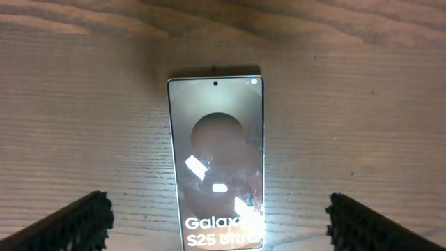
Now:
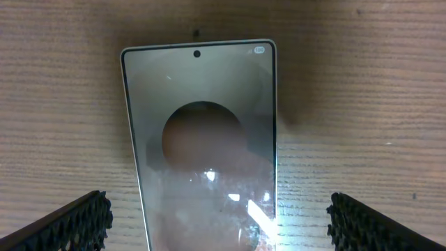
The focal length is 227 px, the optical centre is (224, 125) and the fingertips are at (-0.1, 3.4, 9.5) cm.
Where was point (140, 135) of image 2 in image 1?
[177, 134]
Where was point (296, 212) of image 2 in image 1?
[276, 185]
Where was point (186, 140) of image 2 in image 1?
[207, 137]
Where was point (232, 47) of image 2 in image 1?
[237, 80]
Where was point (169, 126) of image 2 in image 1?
[196, 128]
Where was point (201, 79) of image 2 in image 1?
[217, 98]
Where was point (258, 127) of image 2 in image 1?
[252, 128]
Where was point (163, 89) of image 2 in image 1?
[193, 105]
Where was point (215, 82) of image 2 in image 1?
[226, 101]
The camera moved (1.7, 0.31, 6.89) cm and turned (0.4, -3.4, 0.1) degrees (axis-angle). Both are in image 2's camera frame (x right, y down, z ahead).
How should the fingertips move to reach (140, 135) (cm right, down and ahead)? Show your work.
Match in image 1: (177, 134)
Lens distortion: small
Without the rotation = (177, 134) rotated by (-0.4, 3.4, -0.1) degrees = (191, 136)
Parallax in x = 191 - 140 = 51 px
Pixels from centre = 191 - 224 = -33 px
Depth = (focal length * move right - pixels from centre * move ahead) / parallax = (227 * 1.7 - (-33) * 6.89) / 51 = (385.9 - (-227.37)) / 51 = 613.27 / 51 = 12.0 cm
Right of the camera = (x - centre x) * depth / focal length = (140 - 224) * 12.0 / 227 = -4.4 cm
Down from the camera = (y - centre y) * depth / focal length = (135 - 125) * 12.0 / 227 = 0.5 cm
From the fingertips = (right, down, depth) - fingertips = (-4.4, 0.5, 12.0) - (-0.1, 3.4, 9.5) = (-4.3, -2.9, 2.5) cm
Between the fingers? no
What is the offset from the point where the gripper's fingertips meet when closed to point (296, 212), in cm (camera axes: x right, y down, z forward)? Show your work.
Match in image 1: (276, 185)
Lens distortion: small
Without the rotation = (276, 185) rotated by (-0.4, 3.4, -0.1) degrees = (291, 188)
Parallax in y = 188 - 212 = -24 px
Pixels from centre = 188 - 125 = 63 px
Depth = (focal length * move down - pixels from centre * move ahead) / parallax = (227 * 0.31 - 63 * 6.89) / (-24) = (70.37 - 434.07) / (-24) = -363.7 / (-24) = 15.2 cm
Right of the camera = (x - centre x) * depth / focal length = (296 - 224) * 15.2 / 227 = 4.8 cm
Down from the camera = (y - centre y) * depth / focal length = (212 - 125) * 15.2 / 227 = 5.8 cm
From the fingertips = (right, down, depth) - fingertips = (4.8, 5.8, 15.2) - (-0.1, 3.4, 9.5) = (4.9, 2.4, 5.7) cm
Between the fingers? no
